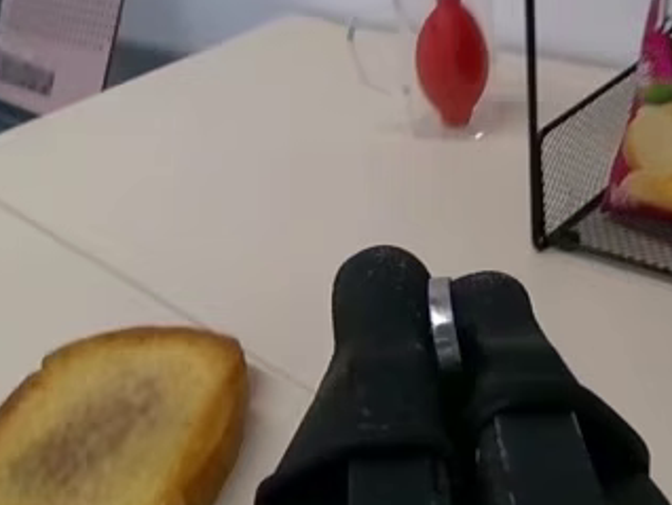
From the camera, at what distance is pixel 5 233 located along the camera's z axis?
1.792 ft

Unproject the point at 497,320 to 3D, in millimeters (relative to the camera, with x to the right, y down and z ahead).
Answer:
(17, 7, 89)

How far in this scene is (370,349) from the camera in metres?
0.082

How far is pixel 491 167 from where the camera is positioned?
522mm

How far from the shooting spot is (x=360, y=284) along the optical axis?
0.095 meters

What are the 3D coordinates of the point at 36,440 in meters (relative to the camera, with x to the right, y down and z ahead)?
(-0.121, 0.077, 0.338)

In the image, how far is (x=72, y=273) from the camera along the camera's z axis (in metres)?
0.488

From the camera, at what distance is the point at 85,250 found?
0.509 meters

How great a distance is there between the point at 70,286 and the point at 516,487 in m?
0.444

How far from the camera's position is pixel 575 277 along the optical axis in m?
0.411

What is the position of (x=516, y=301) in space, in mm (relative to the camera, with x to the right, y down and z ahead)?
(21, 6, 94)

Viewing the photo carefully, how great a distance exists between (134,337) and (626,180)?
9.85 inches

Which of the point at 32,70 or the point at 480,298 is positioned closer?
the point at 480,298

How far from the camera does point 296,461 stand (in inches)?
2.69

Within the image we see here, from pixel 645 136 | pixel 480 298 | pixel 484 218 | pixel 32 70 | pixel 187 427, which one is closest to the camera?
pixel 480 298

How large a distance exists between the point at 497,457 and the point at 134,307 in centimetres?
39.8

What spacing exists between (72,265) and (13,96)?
75.3 centimetres

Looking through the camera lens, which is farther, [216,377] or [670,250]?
[670,250]

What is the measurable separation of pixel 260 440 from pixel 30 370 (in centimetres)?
13.8

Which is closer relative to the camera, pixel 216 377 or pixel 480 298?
pixel 480 298

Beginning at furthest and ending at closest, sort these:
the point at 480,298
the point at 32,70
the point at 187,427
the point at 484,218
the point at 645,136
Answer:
1. the point at 32,70
2. the point at 484,218
3. the point at 645,136
4. the point at 187,427
5. the point at 480,298

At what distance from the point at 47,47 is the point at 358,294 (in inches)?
43.64

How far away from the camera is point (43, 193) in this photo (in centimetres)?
59.5
